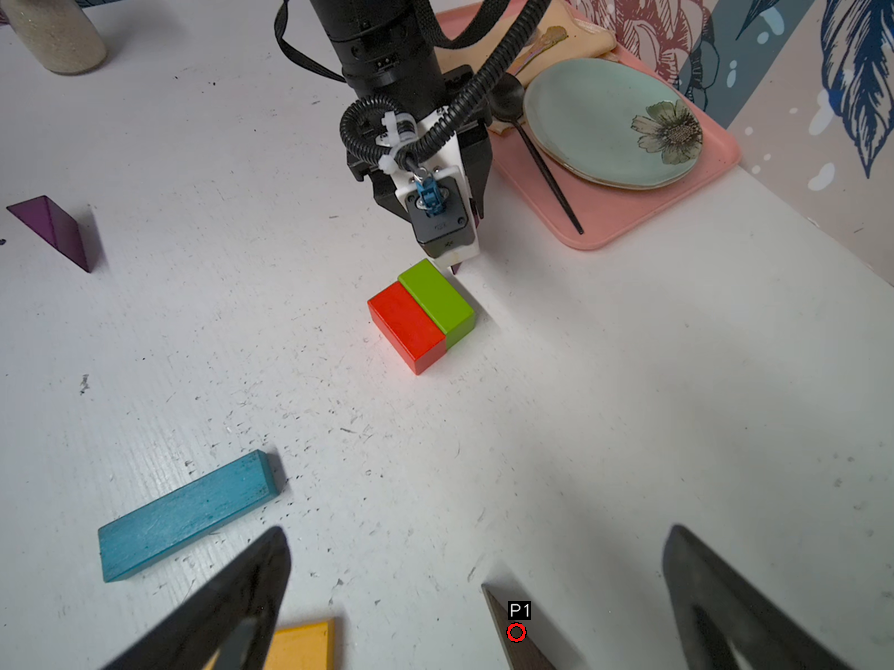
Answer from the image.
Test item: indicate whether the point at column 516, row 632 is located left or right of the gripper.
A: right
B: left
A
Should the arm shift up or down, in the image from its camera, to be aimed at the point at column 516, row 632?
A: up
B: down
B
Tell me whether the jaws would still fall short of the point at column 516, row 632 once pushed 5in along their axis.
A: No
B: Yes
A
